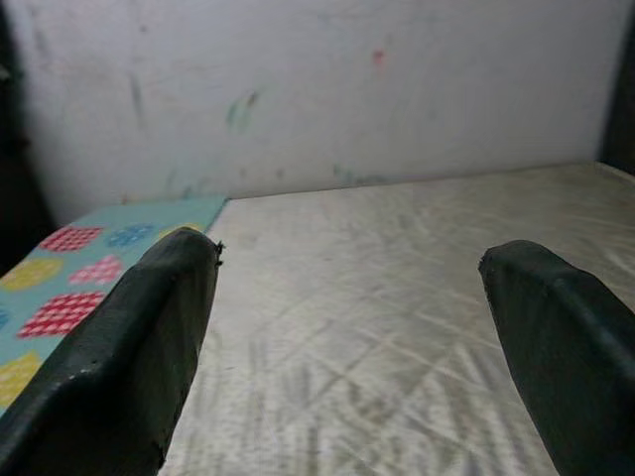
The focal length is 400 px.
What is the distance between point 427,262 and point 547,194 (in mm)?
490

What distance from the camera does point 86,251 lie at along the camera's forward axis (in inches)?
41.22

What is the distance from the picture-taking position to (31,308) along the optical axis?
2.800 ft

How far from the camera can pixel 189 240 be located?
0.090 meters

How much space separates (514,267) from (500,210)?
105.5 centimetres

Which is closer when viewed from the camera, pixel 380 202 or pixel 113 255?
pixel 113 255

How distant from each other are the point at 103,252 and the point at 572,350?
1.130 meters

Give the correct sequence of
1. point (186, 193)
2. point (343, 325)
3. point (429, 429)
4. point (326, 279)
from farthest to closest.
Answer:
point (186, 193) → point (326, 279) → point (343, 325) → point (429, 429)

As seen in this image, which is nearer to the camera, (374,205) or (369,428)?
(369,428)

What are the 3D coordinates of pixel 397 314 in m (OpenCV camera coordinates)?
(0.144, 0.142, 0.727)

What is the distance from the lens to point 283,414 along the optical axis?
0.564 m

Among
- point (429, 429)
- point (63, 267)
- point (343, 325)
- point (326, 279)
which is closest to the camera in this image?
point (429, 429)

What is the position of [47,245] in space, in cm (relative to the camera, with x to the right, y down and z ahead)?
(-72.0, 2.6, 108.7)

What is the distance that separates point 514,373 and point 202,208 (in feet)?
3.948

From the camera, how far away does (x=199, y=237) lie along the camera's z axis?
9.5 centimetres

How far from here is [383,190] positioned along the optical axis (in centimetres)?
123.8

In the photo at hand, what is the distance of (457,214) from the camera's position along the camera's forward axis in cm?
105.4

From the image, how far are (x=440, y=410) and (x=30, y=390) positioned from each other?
573 mm

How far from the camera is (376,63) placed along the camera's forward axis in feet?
3.803

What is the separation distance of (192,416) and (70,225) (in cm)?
86.5

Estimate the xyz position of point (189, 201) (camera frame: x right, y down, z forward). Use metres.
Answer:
(-0.402, -0.107, 1.282)

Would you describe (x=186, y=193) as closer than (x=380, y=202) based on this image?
No

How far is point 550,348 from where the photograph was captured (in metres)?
0.076
